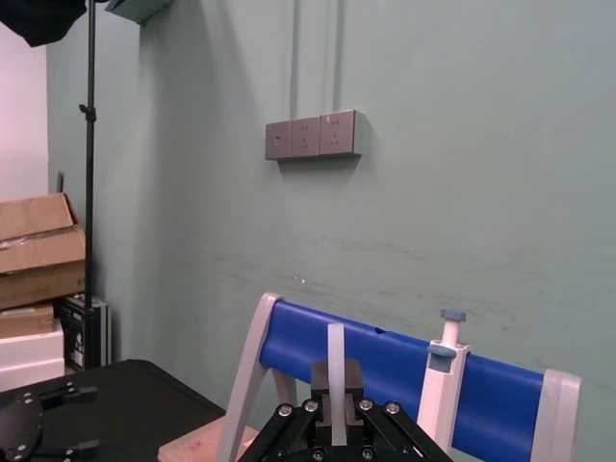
what's the real distance point (489, 198) to point (72, 192)
No need to be exact. -> They're about 2142 millimetres apart.
Estimate the real-world distance between point (423, 226) and point (492, 218). No need to be exact. -> They're about 122 millimetres apart.
How far off is point (210, 150) from whoever took this picture? No need to be exact. -> The depth is 1153 millimetres.
At what distance from the camera does point (465, 330) appear? No need to be exact. -> About 656 millimetres.
Length of the straight line joining point (465, 330) and point (210, 150)? No need to be exact. -> ~872 millimetres
At what distance from the camera does point (423, 226) appear? No need to be exact. -> Around 703 millimetres.
how far away is point (72, 192) from the camera in this shot
No need to be exact. -> 2044 millimetres, roughly.
which is nearer, point (492, 218) or point (429, 408) -> Point (429, 408).
